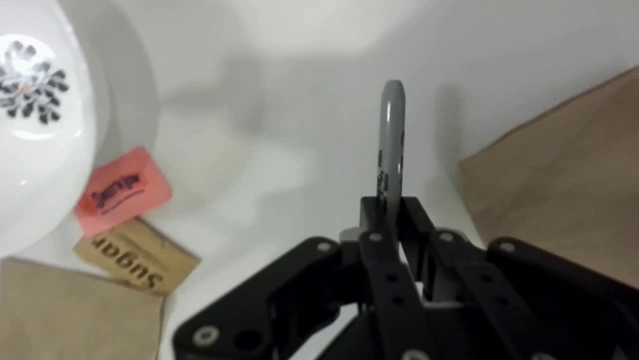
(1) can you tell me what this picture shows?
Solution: a black gripper holds a gray marker over a white surface, with a white dish, a pink packet, a brown sugar packet and some brown papery items around it.
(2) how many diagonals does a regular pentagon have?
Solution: a regular pentagon has five diagonals.
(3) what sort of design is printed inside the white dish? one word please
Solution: leafy
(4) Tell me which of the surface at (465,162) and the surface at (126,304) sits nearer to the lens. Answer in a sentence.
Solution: The nearer to the camera, of the surface at (465,162) and the surface at (126,304), is the surface at (465,162).
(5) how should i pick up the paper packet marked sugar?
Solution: pinch it gently by the edges so the paper doesn't tear and spill.
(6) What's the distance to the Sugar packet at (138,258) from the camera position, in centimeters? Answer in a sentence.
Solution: The camera depth at the Sugar packet at (138,258) is 23.0 centimeters.
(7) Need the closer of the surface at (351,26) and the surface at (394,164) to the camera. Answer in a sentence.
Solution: For the surface at (351,26) versus the surface at (394,164), closer to the camera is the surface at (394,164).
